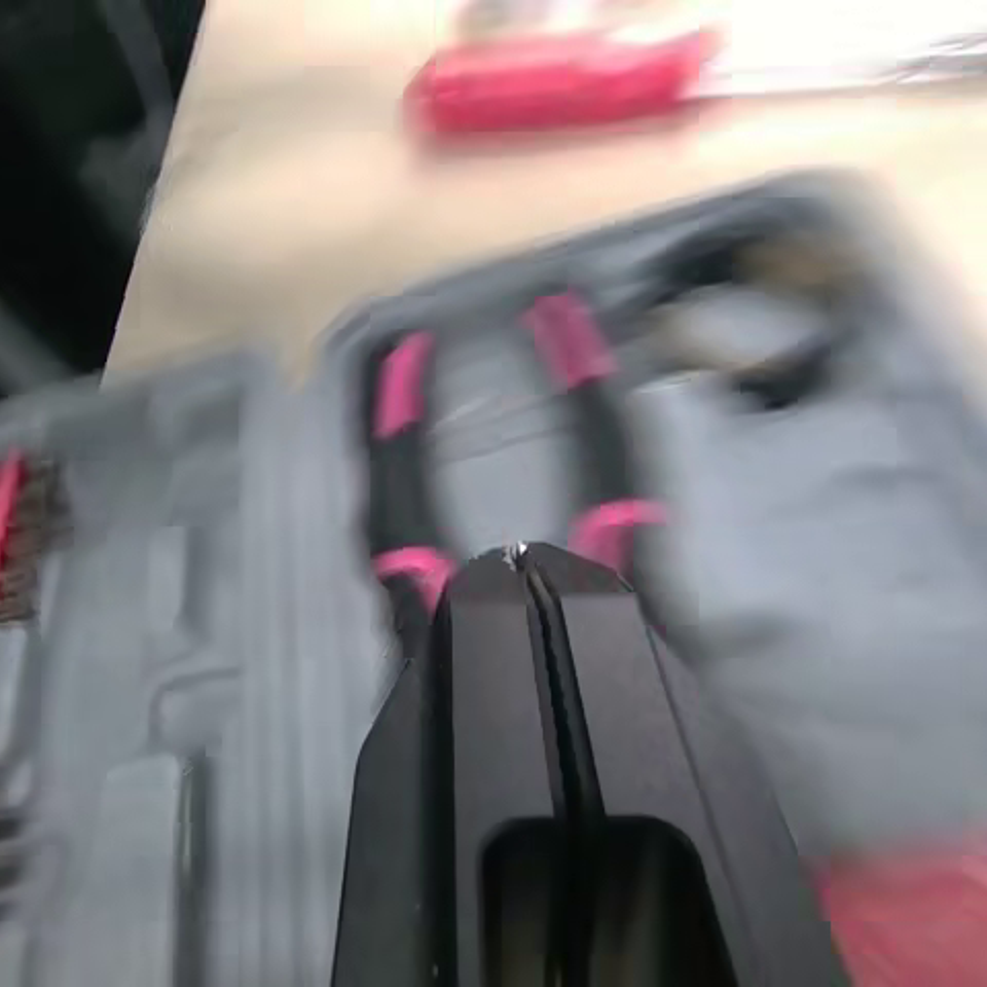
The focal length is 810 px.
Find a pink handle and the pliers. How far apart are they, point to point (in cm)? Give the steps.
Pink handle: at (560, 81), depth: about 23.0 cm
Pliers: at (603, 443), depth: about 16.2 cm
Difference in the image plane: about 10.8 cm
Depth difference = 23.0 - 16.2 = 6.8 cm
Total distance = sqrt(difference in the image plane^2 + depth difference^2) = sqrt(10.8^2 + 6.8^2) = 12.8 cm
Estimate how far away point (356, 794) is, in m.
0.06
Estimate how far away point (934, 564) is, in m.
0.14
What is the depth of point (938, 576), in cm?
13.6
